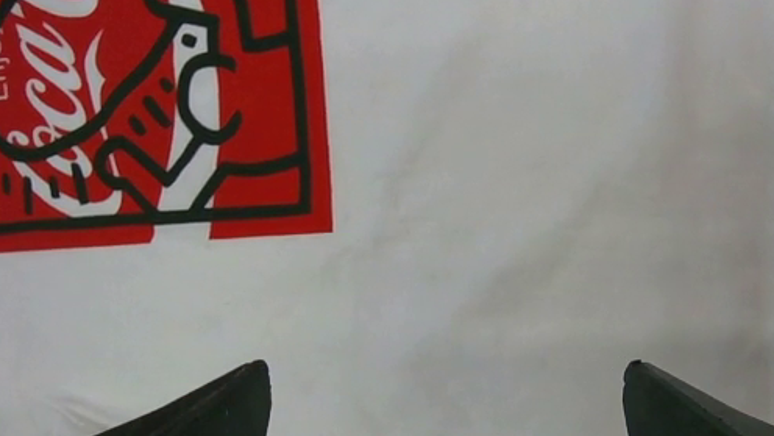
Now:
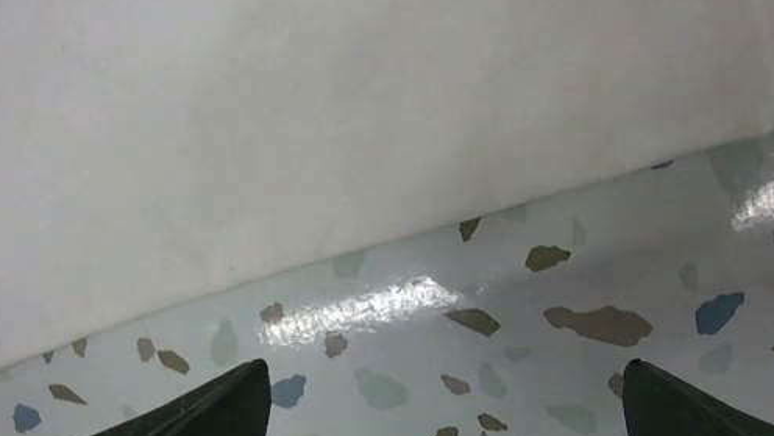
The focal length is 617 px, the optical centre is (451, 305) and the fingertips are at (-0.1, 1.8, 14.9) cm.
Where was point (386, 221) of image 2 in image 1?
out of view
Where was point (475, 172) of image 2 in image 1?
out of view
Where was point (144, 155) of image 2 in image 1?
[366, 363]
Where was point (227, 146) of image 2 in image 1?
[427, 377]
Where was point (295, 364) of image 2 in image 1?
out of view
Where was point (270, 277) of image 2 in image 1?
out of view
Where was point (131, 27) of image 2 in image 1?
[392, 290]
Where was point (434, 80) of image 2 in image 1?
[578, 385]
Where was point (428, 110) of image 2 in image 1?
[568, 399]
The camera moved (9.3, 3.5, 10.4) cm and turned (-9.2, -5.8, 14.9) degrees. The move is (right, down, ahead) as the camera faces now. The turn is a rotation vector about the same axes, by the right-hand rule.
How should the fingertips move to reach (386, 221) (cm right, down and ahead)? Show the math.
Match in image 1: out of view, so can't triangulate
Estimated depth ≈ 19.0 cm
Right of the camera = (x − centre x) × depth ÷ focal length = (386 − 451) × 19.0 ÷ 617 = -2.0 cm
Down from the camera = (y − centre y) × depth ÷ focal length = (221 − 305) × 19.0 ÷ 617 = -2.6 cm
Offset = (right, down, depth) − fingertips = (-2.0, -2.6, 19.0) − (-0.1, 1.8, 14.9) = (-1.9, -4.4, 4.1) cm
Is that point where the fingertips would close? no
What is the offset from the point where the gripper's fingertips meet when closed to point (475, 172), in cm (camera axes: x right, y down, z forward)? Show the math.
Match in image 1: out of view, so can't triangulate
Estimated depth ≈ 17.8 cm
Right of the camera = (x − centre x) × depth ÷ focal length = (475 − 451) × 17.8 ÷ 617 = 0.7 cm
Down from the camera = (y − centre y) × depth ÷ focal length = (172 − 305) × 17.8 ÷ 617 = -3.8 cm
Offset = (right, down, depth) − fingertips = (0.7, -3.8, 17.8) − (-0.1, 1.8, 14.9) = (0.8, -5.6, 2.9) cm
Is that point where the fingertips would close? no
